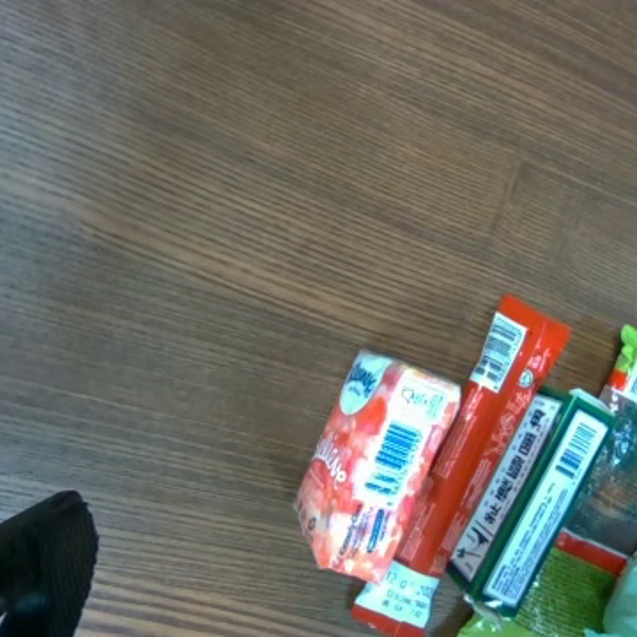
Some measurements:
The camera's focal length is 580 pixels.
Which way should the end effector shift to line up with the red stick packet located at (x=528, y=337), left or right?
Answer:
Right.
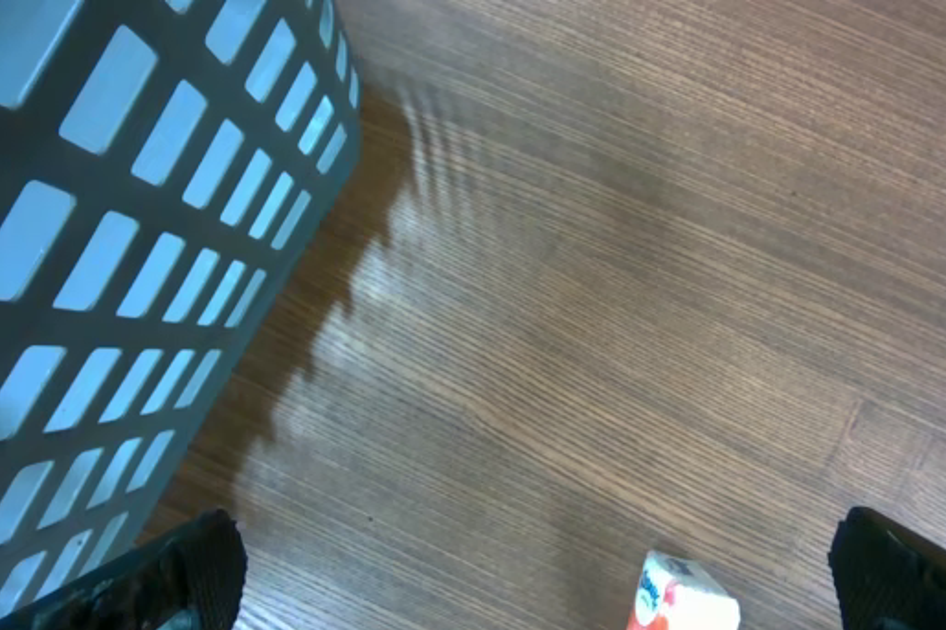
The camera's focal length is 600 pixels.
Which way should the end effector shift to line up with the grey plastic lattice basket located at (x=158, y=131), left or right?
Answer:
Left.
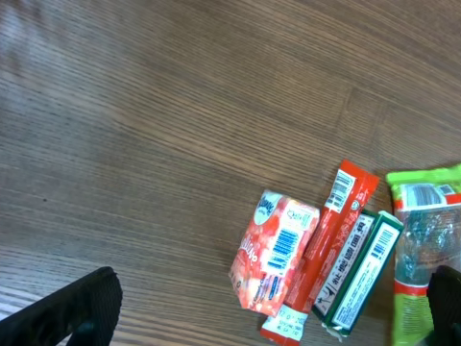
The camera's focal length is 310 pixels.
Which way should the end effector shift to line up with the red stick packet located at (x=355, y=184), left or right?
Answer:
Right.
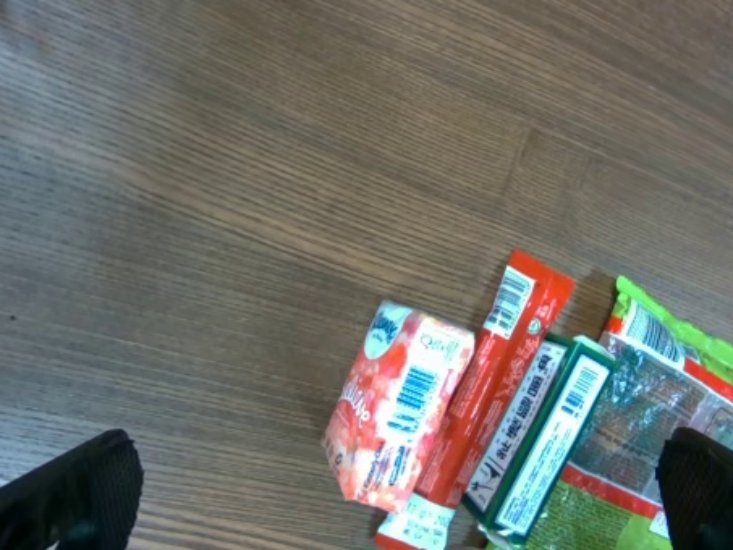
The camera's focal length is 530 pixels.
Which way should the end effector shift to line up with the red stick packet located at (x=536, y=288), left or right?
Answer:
Right.
